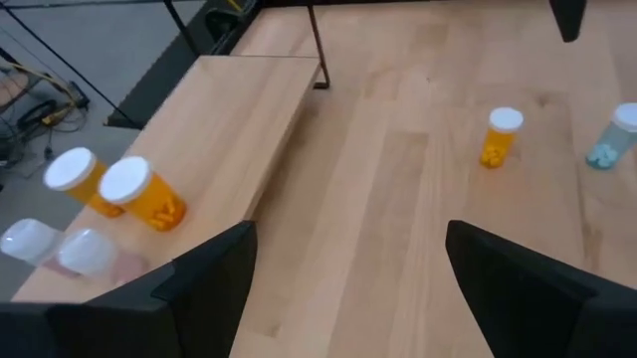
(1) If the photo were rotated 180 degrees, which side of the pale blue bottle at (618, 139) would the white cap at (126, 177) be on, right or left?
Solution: Right.
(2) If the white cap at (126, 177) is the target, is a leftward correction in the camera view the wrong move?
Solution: No.
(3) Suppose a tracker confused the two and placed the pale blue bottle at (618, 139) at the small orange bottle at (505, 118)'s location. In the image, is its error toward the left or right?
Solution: Left.
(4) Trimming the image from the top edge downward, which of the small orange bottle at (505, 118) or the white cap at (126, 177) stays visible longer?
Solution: The white cap.
